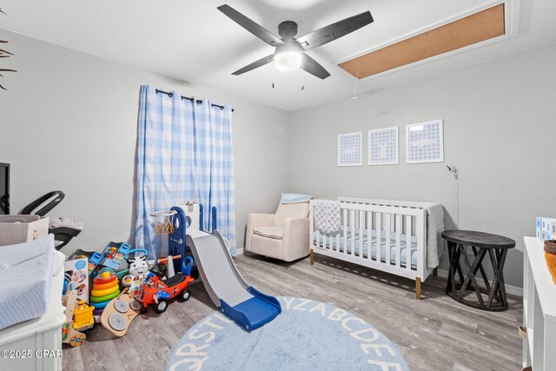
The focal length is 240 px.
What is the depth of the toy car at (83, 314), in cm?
177.1
